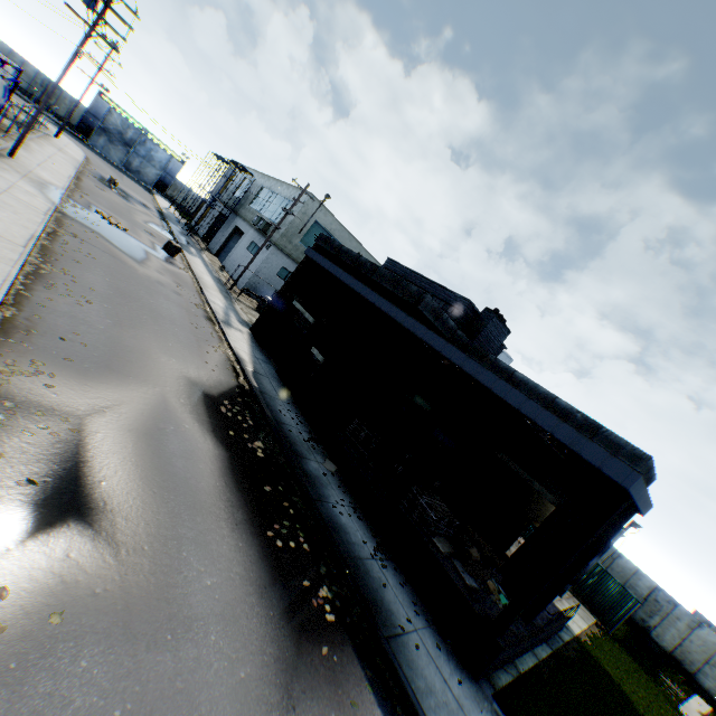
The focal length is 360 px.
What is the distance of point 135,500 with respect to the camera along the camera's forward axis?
21.2 ft

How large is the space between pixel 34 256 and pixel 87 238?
18.7 feet

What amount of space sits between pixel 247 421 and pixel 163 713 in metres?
8.13

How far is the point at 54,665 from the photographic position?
13.0ft

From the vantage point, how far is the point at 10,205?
42.8ft

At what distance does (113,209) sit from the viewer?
972 inches

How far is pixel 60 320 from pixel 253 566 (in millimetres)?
8162

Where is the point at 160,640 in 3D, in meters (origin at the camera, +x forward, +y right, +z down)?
(4.88, -2.69, 3.85)

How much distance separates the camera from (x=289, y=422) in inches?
543

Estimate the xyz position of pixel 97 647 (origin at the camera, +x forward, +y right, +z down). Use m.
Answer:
(4.36, -3.17, 3.52)

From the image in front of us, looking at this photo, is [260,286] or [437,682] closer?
[437,682]

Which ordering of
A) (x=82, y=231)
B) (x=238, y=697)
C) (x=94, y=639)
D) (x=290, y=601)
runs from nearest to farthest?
(x=94, y=639), (x=238, y=697), (x=290, y=601), (x=82, y=231)

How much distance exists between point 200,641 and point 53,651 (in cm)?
183

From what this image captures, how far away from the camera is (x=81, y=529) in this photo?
5.39m

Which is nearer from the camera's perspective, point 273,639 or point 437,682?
point 273,639

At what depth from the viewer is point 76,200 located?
66.5 feet

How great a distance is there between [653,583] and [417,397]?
22972 mm

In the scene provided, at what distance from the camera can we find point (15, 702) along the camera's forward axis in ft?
11.7

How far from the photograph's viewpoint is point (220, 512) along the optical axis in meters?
7.64

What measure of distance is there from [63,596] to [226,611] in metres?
2.35

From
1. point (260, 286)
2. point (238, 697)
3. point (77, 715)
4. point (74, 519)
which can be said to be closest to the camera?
point (77, 715)

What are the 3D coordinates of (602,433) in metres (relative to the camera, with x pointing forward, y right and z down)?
(11.91, 8.13, 2.51)

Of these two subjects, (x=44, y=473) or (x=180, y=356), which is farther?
(x=180, y=356)
